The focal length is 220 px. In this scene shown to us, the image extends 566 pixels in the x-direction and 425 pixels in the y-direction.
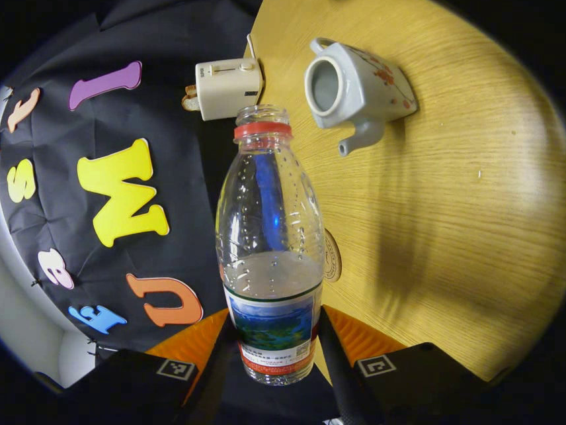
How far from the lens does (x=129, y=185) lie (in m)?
0.52

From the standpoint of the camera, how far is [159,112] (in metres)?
0.49

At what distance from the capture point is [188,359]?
2.54 inches

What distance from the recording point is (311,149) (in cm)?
28.8

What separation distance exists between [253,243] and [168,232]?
615 millimetres

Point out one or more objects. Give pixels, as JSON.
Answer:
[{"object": "water bottle", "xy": [270, 245]}]

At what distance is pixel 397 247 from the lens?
158 mm

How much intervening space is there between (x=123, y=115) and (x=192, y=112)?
0.24 meters

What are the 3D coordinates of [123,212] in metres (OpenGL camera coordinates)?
(-0.505, 0.009, -0.533)

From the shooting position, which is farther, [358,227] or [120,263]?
[120,263]

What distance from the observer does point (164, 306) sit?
24.93 inches

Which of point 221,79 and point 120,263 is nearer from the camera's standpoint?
point 221,79

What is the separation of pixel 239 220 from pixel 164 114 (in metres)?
0.63

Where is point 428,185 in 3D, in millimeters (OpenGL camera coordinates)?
(100, 22, -120)

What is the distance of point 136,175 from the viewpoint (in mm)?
518

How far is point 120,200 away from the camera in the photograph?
522 mm

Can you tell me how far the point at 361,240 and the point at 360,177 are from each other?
0.242ft

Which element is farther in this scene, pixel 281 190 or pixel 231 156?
pixel 231 156
